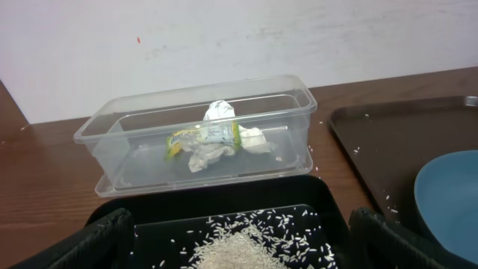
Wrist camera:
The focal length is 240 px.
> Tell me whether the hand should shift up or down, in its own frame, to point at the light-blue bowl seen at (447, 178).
down
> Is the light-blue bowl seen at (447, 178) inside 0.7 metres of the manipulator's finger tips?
yep
